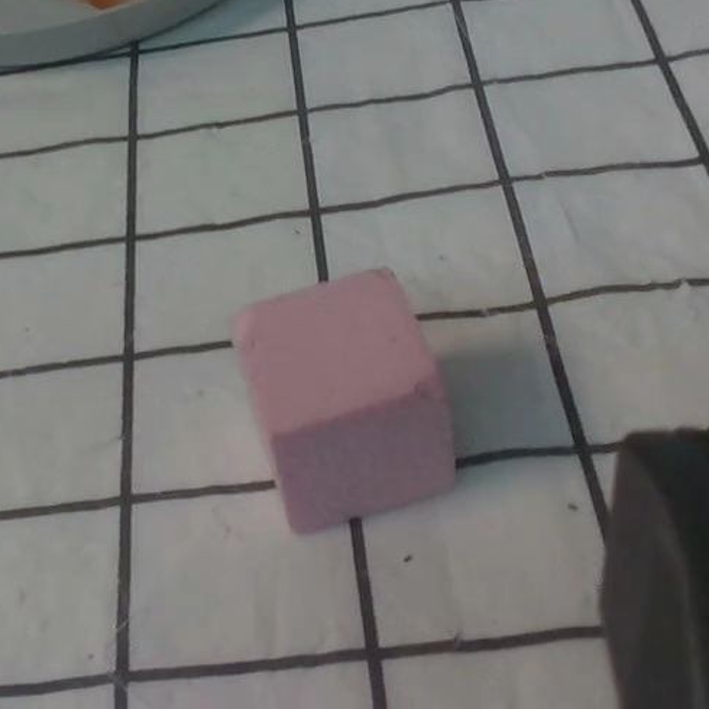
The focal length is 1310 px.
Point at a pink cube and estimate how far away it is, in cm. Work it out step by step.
Position in the image: (349, 395)
Edges: (315, 287), (383, 510)
Size in pixels = sqrt((383 - 315)^2 + (510 - 287)^2) = 233 px
Actual size ≈ 4.7 cm
Depth = focal length * actual size / size in pixels = 1310 * 4.7 / 233 = 26.4 cm
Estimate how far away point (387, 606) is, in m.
0.256
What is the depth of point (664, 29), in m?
0.360
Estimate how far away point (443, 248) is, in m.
0.319
